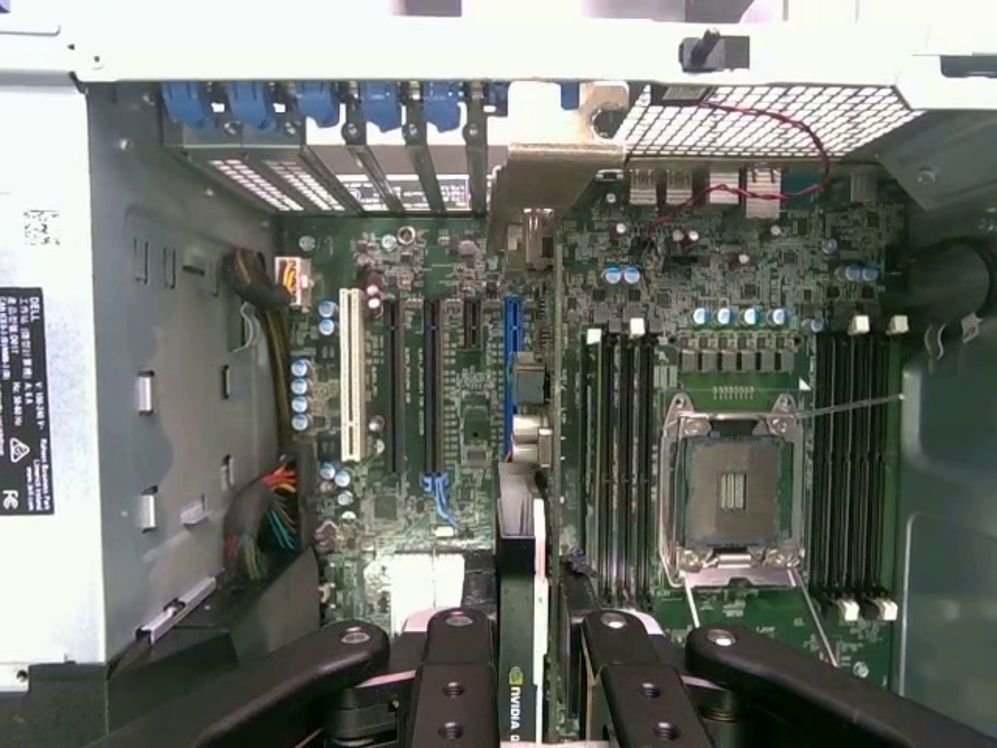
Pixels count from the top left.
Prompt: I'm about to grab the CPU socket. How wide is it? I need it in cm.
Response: Probably around 7.7 centimetres.

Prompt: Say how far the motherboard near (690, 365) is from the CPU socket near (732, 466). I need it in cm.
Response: 5.9 centimetres

